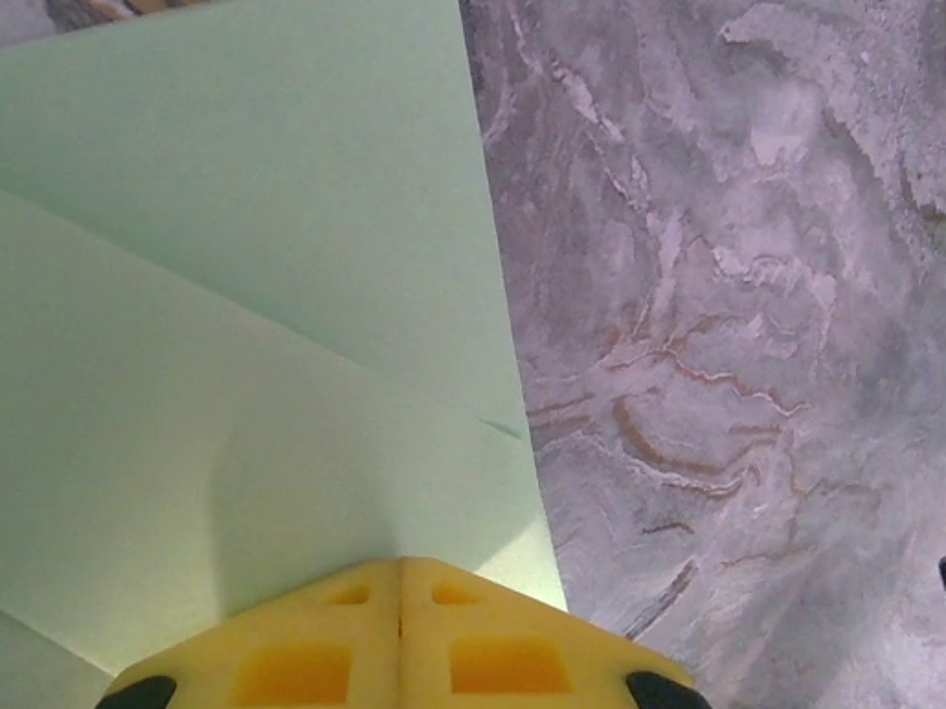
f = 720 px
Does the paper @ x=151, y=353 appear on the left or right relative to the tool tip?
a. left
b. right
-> a. left
